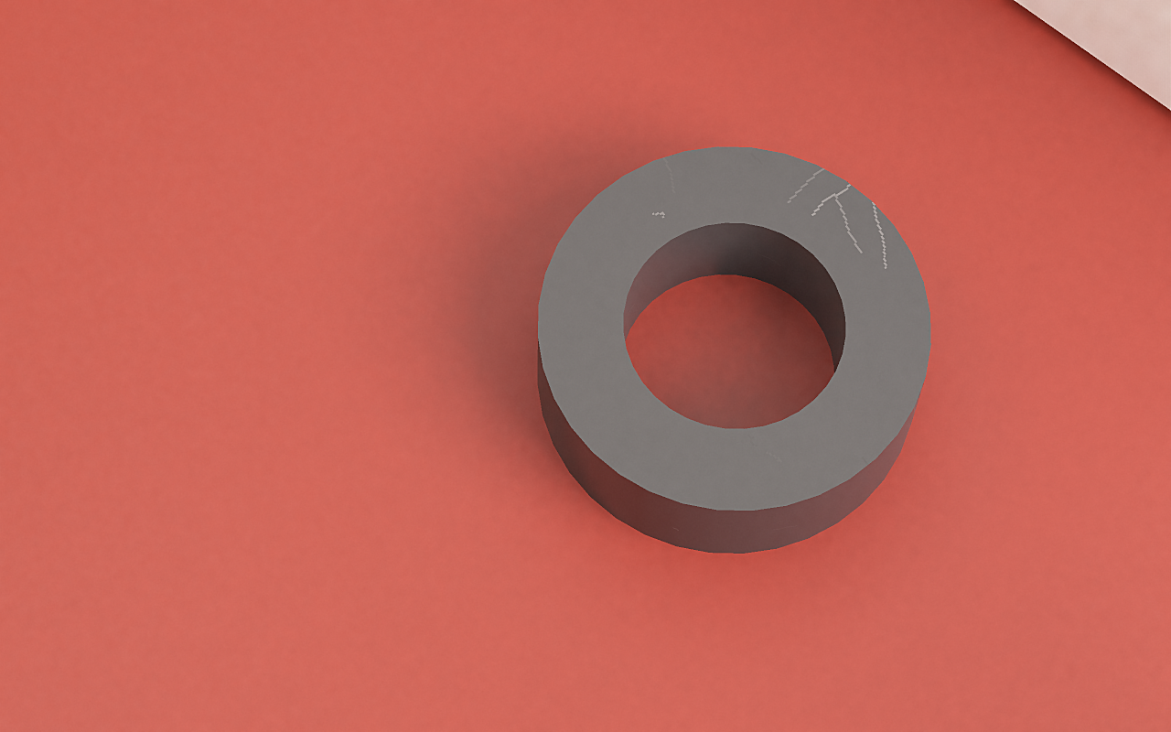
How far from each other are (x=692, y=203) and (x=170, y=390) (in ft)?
0.270

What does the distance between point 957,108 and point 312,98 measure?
99mm

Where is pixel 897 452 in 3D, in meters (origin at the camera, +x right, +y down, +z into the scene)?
(0.046, 0.013, 0.478)

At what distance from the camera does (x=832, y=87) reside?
1.653ft

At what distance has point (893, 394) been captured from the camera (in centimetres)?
46.5

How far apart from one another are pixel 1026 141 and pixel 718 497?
0.274 feet

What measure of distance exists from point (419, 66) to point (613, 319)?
6.1 centimetres

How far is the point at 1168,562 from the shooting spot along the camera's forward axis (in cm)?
47.6

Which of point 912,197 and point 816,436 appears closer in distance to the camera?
point 816,436

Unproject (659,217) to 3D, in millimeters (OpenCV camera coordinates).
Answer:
(11, -22, 475)

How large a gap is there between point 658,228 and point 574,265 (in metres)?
0.013

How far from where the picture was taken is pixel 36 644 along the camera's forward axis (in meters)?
0.469

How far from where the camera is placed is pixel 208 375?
0.485m

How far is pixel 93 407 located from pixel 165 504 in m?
0.019

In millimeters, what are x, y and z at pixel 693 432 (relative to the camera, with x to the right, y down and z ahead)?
(15, 9, 462)

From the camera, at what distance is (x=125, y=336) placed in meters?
0.487

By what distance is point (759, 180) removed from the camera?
477 millimetres

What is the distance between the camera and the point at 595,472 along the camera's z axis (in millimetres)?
468

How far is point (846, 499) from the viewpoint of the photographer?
469 millimetres

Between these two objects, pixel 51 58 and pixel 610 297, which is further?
pixel 51 58
